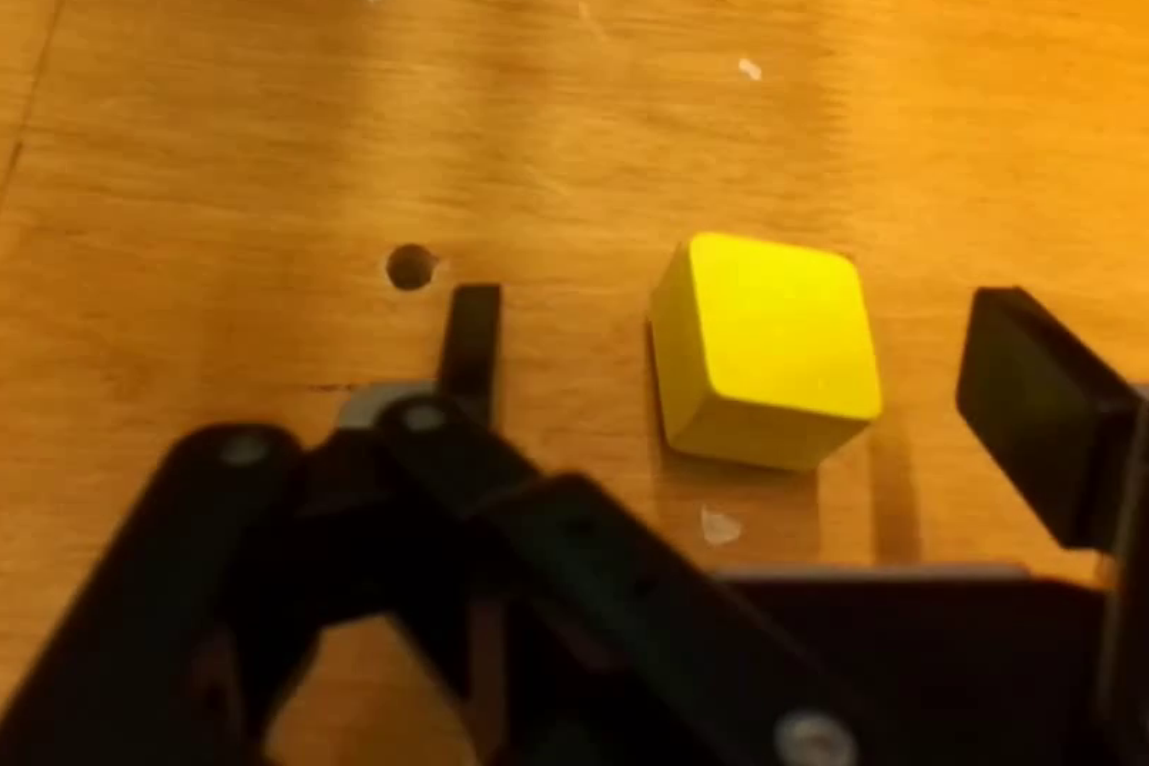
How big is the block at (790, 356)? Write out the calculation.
Physical size ~ 4.4 cm
Endpoints: (650, 336), (877, 370)
Size in the image = sqrt((877 - 650)**2 + (370 - 336)**2) = 230 px
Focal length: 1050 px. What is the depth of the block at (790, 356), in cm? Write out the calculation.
Depth = focal length * physical size / size in the image = 1050 * 4.4 / 230 = 20.1 cm
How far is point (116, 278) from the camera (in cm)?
21.3
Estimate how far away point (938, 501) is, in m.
0.207
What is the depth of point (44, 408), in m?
0.202
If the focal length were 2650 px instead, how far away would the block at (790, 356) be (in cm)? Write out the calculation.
Depth = focal length * physical size / size in the image = 2650 * 4.4 / 230 = 50.7 cm
